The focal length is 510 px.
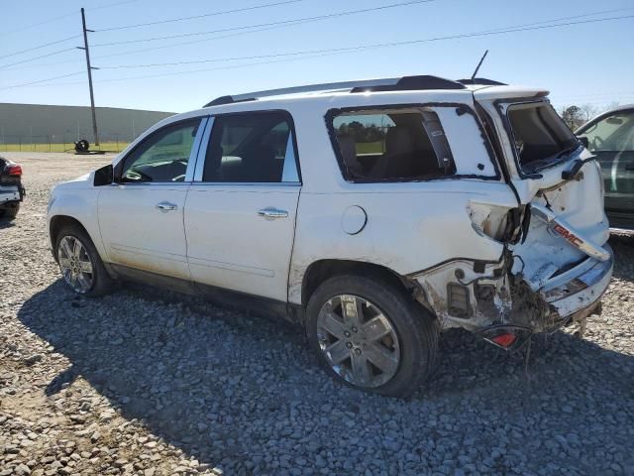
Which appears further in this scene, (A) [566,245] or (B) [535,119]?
(B) [535,119]

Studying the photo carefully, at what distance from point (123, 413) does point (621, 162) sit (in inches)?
226

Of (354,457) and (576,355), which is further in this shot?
(576,355)

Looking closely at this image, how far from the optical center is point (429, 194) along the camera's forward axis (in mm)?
2803

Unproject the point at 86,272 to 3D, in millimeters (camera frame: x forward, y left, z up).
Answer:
(5031, 2265, -336)

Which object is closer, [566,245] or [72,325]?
[566,245]

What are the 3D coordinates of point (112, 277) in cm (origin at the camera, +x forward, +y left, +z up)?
(487, 195, -37)

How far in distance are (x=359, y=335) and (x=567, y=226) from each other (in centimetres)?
139

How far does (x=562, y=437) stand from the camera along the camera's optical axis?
2.81 m

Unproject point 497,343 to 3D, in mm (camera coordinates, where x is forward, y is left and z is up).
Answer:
(2791, -986, -575)

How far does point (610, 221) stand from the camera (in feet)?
19.4

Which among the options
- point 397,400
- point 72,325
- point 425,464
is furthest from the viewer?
point 72,325

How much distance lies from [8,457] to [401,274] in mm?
2370

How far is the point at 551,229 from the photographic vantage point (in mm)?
2986

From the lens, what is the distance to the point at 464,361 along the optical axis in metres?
3.66

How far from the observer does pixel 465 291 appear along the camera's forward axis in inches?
109

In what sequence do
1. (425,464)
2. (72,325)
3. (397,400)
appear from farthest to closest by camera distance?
(72,325), (397,400), (425,464)

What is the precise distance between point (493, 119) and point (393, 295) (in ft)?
3.72

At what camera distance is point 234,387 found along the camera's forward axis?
3.42m

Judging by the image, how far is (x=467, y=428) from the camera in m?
2.92

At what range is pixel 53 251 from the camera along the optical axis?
5.32 metres

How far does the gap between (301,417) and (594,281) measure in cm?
191

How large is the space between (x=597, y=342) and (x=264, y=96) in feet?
10.3
